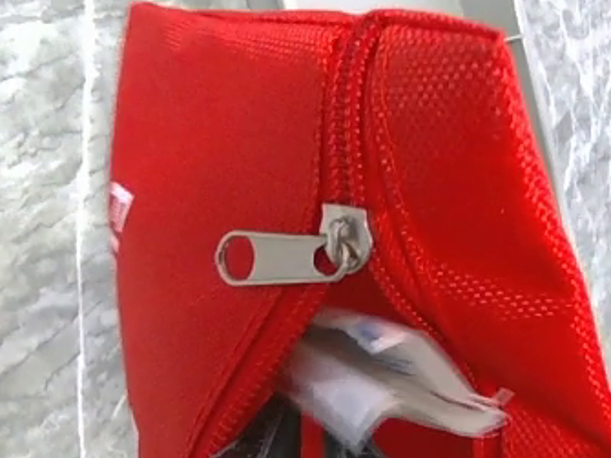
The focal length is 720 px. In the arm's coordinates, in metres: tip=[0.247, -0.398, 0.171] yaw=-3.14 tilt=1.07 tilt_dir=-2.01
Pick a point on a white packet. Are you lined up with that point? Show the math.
White packet: at (387, 385)
Spot straight below the gripper: (312, 405)
Offset right in the picture ≈ -0.010 m (measured parallel to the ground, though from here the point appears right of the landing spot)
Offset up in the picture ≈ 0.006 m
Picture right, in the arm's axes = (cos(yaw), sin(yaw)) = (cos(-3.14), sin(-3.14)) = (-1.000, -0.002)
Picture up, in the arm's axes = (-sin(yaw), cos(yaw)) = (0.002, -1.000)
Move = offset right × picture right + offset up × picture up = -0.010 × (-1.000, -0.002) + 0.006 × (0.002, -1.000) = (0.010, -0.006) m
New position = tip + move = (0.247, -0.398) + (0.010, -0.006) = (0.257, -0.404) m
Length of the move = √(0.010² + (-0.006)²) = 0.012 m
Lined up (within 0.02 m)? 0.012 < 0.02, so yes
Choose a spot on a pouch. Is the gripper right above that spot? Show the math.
Pouch: at (451, 243)
Spot straight below the gripper: (312, 405)
Offset right in the picture ≈ -0.014 m (measured parallel to the ground, though from here the point appears right of the landing spot)
Offset up in the picture ≈ 0.027 m
Picture right, in the arm's axes = (cos(yaw), sin(yaw)) = (cos(-3.14), sin(-3.14)) = (-1.000, -0.002)
Picture up, in the arm's axes = (-sin(yaw), cos(yaw)) = (0.002, -1.000)
Move = offset right × picture right + offset up × picture up = -0.014 × (-1.000, -0.002) + 0.027 × (0.002, -1.000) = (0.014, -0.027) m
New position = tip + move = (0.247, -0.398) + (0.014, -0.027) = (0.261, -0.425) m
Length of the move = √(0.014² + (-0.027)²) = 0.030 m
Lined up (within 0.02 m)? 0.030 ≥ 0.02, so no
